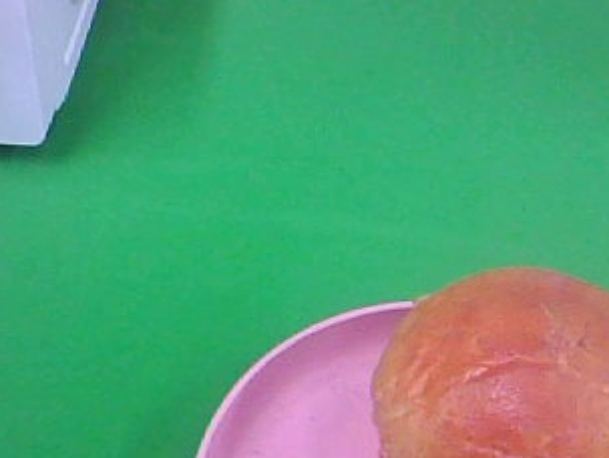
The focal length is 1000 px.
Question: How far off is the burger at pixel (x=537, y=402) from whoever took this picture in millimetres?
Answer: 326

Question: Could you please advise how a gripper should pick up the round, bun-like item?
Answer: Gently, from its sides

Question: Let me know the depth of the spot at pixel (x=63, y=99). Report lengths in millimetres.
Answer: 577

Question: depth from camera for the spot at pixel (x=306, y=61)
Report lengths in millimetres.
Answer: 620

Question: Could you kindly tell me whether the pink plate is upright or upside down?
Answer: Upright

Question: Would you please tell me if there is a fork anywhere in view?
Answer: No, there isn't

